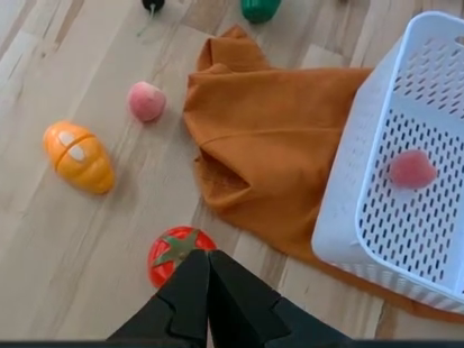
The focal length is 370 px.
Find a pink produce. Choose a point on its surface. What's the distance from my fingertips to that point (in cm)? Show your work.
Where the fingertips would meet: pixel (213, 268), depth ≈ 11.0 cm
Pink produce: pixel (414, 172), depth ≈ 29.5 cm
Forward = object depth - fingertip depth = 29.5 - 11.0 = 18.5 cm
Right of the fingertips ≈ 18.2 cm
Down from the fingertips ≈ -4.6 cm
Straight-line distance = √(forward² + right² + down²) = √(18.5² + 18.2² + (-4.6)²) = 26.4 cm
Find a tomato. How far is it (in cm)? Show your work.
Pixel: (183, 239)
Edges: (149, 269), (202, 231)
Size in pixels = √((202 - 149)² + (269 - 231)²) = 65 px
Physical size ≈ 4.8 cm
Depth = focal length × physical size / size in pixels = 370 × 4.8 / 65 = 27.3 cm
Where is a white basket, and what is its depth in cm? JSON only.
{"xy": [438, 241], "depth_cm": 30.9}
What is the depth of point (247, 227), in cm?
30.5
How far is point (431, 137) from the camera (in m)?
0.33
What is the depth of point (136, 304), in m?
0.30
